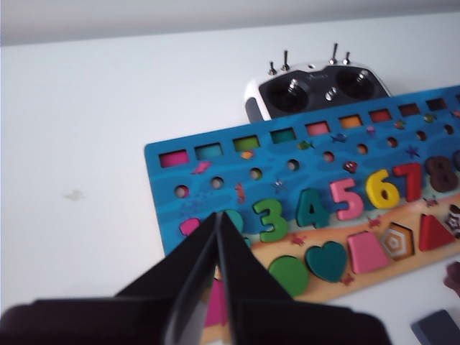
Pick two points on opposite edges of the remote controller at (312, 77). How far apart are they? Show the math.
True size ≈ 15.8 cm
Edges: (245, 91), (367, 67)
Size in pixels = √((367 - 245)² + (91 - 67)²) = 124 px
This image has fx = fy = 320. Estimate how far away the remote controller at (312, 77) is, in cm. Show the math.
Depth = focal length · true size / size in pixels = 320 · 15.8 / 124 = 40.8 cm
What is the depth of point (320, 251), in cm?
28.1
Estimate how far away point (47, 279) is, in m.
0.301
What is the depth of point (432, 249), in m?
0.302
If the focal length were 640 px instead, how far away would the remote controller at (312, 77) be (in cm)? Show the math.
Depth = focal length · true size / size in pixels = 640 · 15.8 / 124 = 81.5 cm
